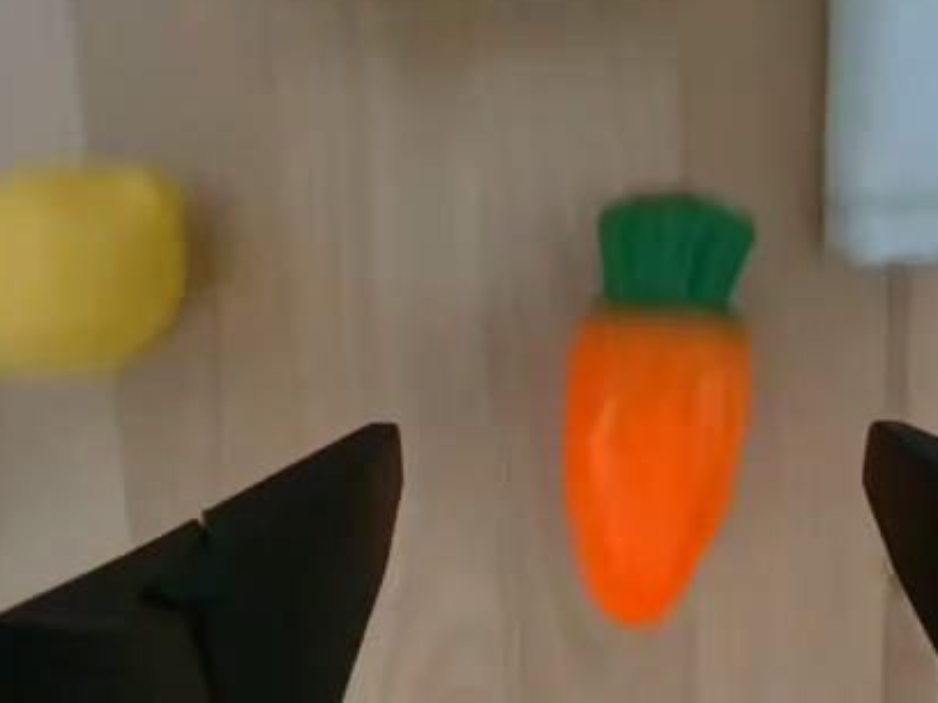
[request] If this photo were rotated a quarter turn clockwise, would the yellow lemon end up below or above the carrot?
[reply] above
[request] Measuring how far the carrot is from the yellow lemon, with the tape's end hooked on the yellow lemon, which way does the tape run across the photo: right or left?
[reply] right
